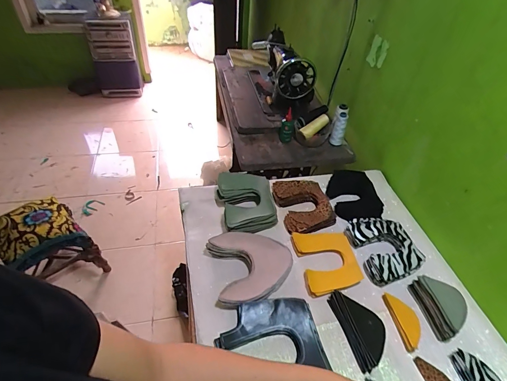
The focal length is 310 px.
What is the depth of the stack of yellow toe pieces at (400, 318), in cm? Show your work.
Endpoints: (385, 292), (413, 351)
Actual size ~ 12.9 cm
Size in the image = sqrt((413 - 385)**2 + (351 - 292)**2) = 65 px
Distance from the camera = focal length * actual size / size in the image = 310 * 12.9 / 65 = 61.5 cm
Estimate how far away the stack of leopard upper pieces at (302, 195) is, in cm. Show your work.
Endpoints: (275, 202), (330, 202)
Actual size ~ 14.5 cm
Size in the image = 330 - 275 = 55 px
Distance from the camera = focal length * actual size / size in the image = 310 * 14.5 / 55 = 81.7 cm
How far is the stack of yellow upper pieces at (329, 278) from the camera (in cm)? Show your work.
Endpoints: (295, 232), (317, 297)
Actual size ~ 15.3 cm
Size in the image = sqrt((317 - 295)**2 + (297 - 232)**2) = 69 px
Distance from the camera = focal length * actual size / size in the image = 310 * 15.3 / 69 = 68.7 cm
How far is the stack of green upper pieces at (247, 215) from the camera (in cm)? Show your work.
Endpoints: (217, 197), (273, 197)
Actual size ~ 14.2 cm
Size in the image = 273 - 217 = 56 px
Distance from the camera = focal length * actual size / size in the image = 310 * 14.2 / 56 = 78.6 cm
